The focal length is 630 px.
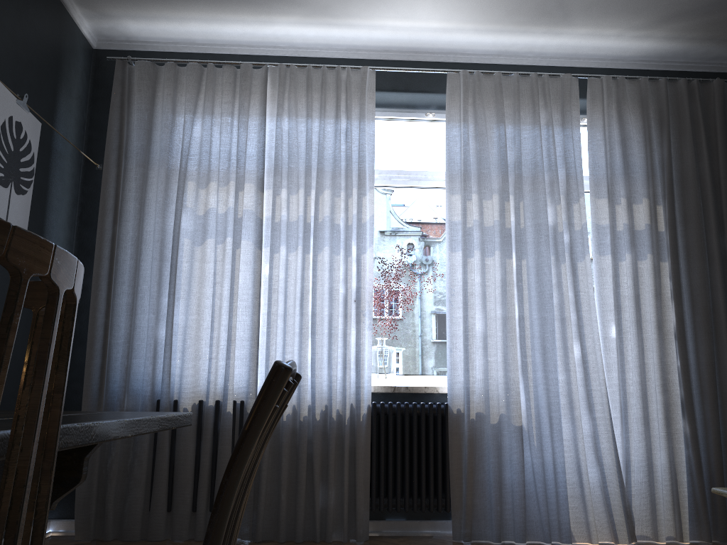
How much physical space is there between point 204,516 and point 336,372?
104cm

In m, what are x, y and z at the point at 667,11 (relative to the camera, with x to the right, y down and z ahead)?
(1.77, -1.58, 3.67)

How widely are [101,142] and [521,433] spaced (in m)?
3.07

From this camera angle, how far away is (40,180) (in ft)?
11.0

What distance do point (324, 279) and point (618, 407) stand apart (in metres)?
1.84

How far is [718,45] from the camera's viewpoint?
4.00 metres

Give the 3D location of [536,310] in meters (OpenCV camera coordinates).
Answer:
(1.01, 0.16, 3.68)

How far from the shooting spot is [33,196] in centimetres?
327

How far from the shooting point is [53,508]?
47.4 inches

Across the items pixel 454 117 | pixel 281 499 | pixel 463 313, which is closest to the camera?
pixel 281 499

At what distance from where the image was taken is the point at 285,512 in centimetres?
338

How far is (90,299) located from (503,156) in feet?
8.58

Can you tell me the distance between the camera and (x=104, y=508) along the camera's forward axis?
3401mm

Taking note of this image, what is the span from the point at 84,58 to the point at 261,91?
3.68 ft

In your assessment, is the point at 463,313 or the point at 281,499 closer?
the point at 281,499

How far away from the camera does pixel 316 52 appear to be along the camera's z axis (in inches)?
161

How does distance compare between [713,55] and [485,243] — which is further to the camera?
[713,55]

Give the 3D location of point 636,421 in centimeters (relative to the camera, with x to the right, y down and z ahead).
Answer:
(156, 80, 360)

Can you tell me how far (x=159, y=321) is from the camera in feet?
11.8

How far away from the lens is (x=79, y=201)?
3.85 meters

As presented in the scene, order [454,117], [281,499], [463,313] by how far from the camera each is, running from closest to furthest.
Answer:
[281,499], [463,313], [454,117]

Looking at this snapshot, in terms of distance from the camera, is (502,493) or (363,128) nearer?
(502,493)

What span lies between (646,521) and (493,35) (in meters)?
3.00
